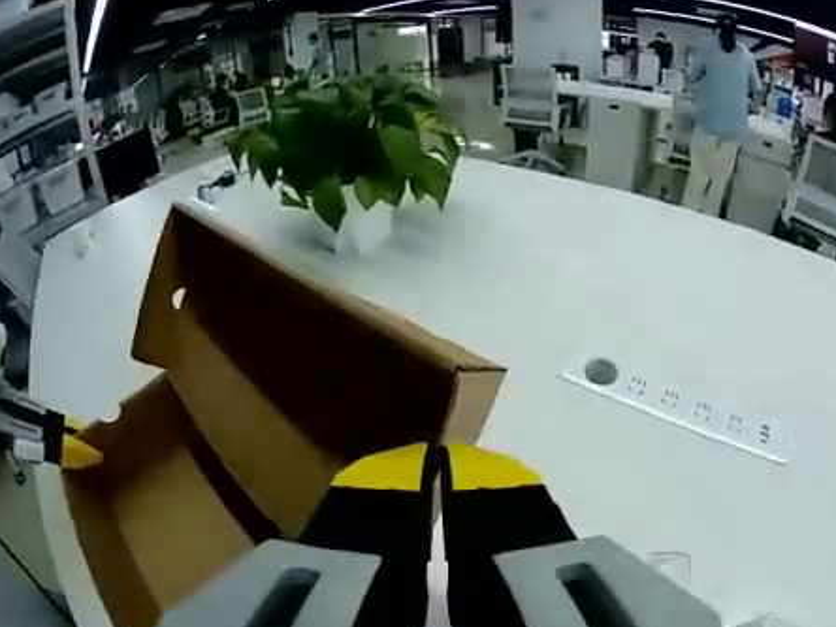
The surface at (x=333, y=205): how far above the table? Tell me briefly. It's 0.129 m up.
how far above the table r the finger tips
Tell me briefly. I'd estimate 0.205 m.
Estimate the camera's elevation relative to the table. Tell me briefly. It's 0.320 m up.
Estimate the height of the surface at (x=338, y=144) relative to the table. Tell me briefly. Its height is 0.200 m.
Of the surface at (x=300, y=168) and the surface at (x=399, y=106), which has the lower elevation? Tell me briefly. The surface at (x=300, y=168) is lower.
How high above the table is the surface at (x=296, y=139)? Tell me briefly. Its height is 0.218 m.
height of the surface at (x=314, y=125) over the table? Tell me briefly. It's 0.234 m up.
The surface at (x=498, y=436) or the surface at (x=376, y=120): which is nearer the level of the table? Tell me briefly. The surface at (x=498, y=436) is lower.
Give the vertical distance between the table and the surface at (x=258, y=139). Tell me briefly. It's 0.216 m up.
